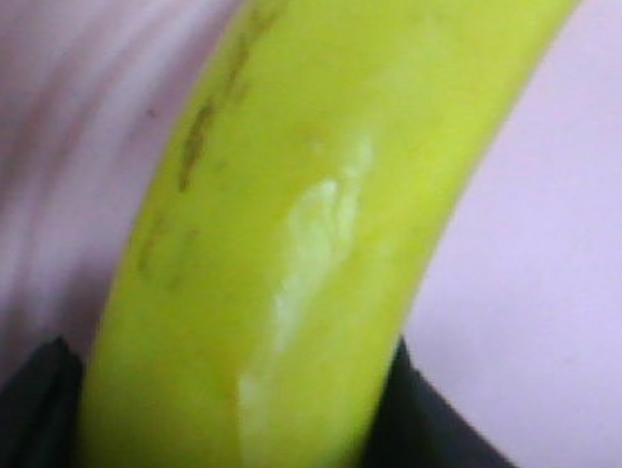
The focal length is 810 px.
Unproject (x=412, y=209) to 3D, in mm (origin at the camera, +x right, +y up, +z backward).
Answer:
(13, 3, -105)

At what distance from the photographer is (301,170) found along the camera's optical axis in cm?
9.8

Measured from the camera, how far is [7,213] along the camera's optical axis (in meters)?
0.122

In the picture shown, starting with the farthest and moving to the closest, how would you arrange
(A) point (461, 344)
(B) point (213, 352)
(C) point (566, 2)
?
(A) point (461, 344), (C) point (566, 2), (B) point (213, 352)

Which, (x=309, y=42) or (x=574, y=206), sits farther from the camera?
(x=574, y=206)

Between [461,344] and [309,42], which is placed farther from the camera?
[461,344]

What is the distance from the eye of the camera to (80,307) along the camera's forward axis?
5.00 inches

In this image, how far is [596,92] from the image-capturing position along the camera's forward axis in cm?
15.2

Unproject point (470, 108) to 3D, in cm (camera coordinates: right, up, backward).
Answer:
(2.1, 1.6, -10.8)

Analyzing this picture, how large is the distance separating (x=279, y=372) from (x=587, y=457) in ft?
0.242

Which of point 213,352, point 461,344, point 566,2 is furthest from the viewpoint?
point 461,344

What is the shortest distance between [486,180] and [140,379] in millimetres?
75

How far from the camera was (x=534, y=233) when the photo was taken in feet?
0.483

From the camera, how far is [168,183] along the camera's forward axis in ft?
0.335

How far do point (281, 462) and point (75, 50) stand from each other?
0.071 meters

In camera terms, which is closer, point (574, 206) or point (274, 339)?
point (274, 339)

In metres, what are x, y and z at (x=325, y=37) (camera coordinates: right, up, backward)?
(0.002, 0.025, -0.102)

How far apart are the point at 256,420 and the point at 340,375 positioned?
0.012 meters

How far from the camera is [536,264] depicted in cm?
14.7

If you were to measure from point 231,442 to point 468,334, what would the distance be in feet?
0.196

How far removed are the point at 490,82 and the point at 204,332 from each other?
0.050 m

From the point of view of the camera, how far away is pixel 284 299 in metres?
0.097

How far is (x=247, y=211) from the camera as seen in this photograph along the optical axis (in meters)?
0.097
